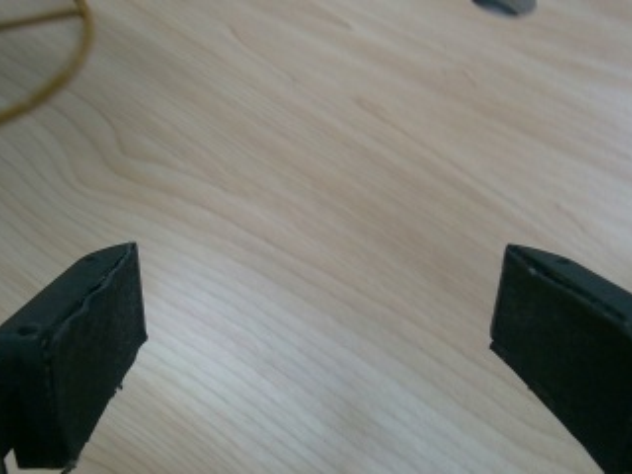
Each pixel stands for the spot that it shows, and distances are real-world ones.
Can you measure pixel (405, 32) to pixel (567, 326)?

250 millimeters

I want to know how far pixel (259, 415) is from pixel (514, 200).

161 millimeters

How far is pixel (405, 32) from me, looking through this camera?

279 millimeters

